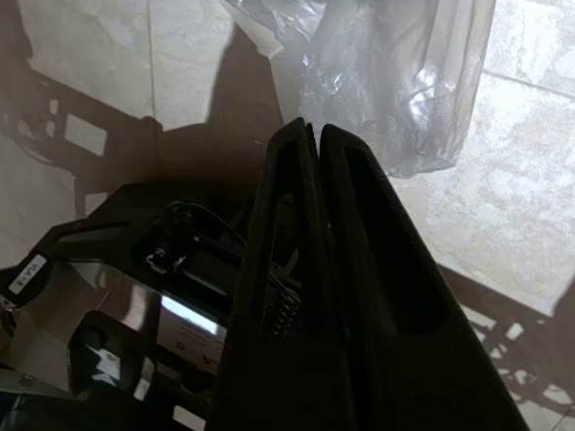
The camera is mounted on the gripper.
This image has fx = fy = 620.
<question>How far is pixel [166, 179] from where the picture was taken? Use cm. A rough figure will do.</question>
<answer>86</answer>
<question>How far from pixel [38, 26] is pixel [213, 147]? Use cm. A rough figure will do.</question>
<answer>27</answer>
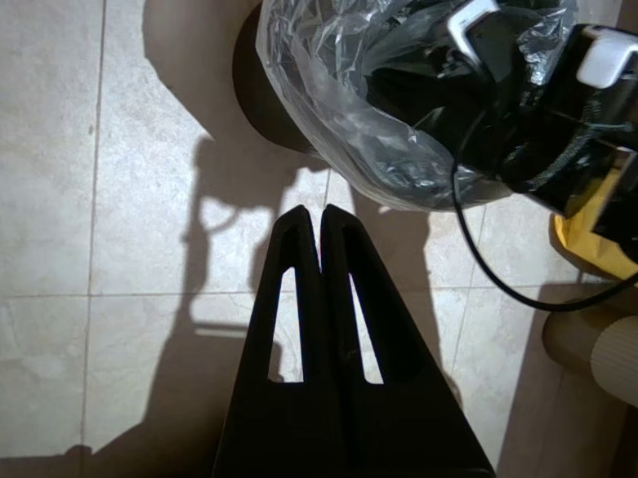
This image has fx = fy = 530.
<question>How far is pixel [126, 241] from where the picture was taken? Use cm. A rough figure will do.</question>
<answer>61</answer>
<question>How far from pixel [158, 376] is pixel [635, 477]? Use cm. A rough figure will do.</question>
<answer>110</answer>
